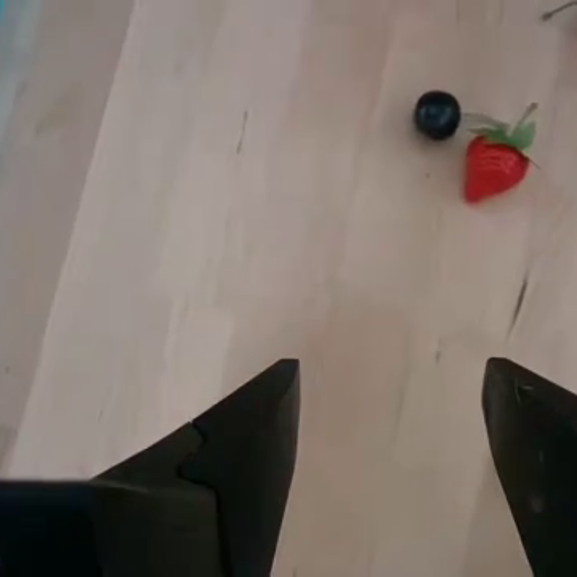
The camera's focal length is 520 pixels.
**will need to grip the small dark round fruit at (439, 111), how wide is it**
2.4 cm

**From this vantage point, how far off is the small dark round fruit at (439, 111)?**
26.6 cm

